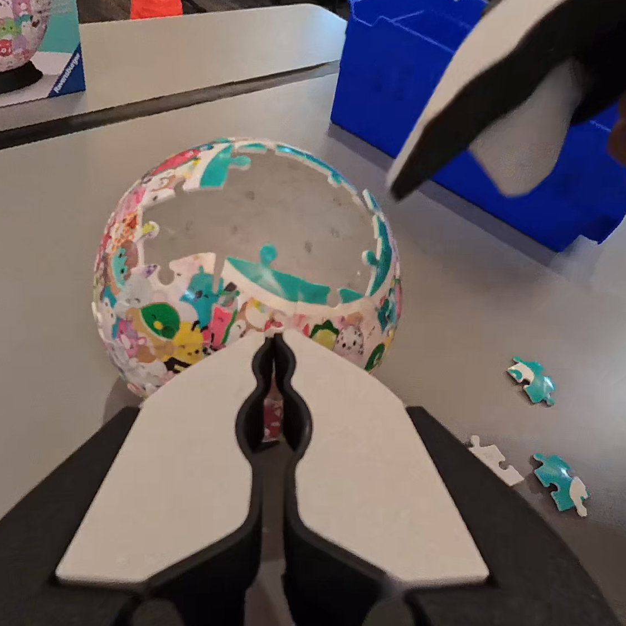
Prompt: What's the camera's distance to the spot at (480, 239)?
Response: 425mm

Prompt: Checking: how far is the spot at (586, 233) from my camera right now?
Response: 421mm

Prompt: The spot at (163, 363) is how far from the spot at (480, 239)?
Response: 349mm

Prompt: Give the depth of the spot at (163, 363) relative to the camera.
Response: 150mm

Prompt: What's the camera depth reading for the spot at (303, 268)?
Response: 149mm

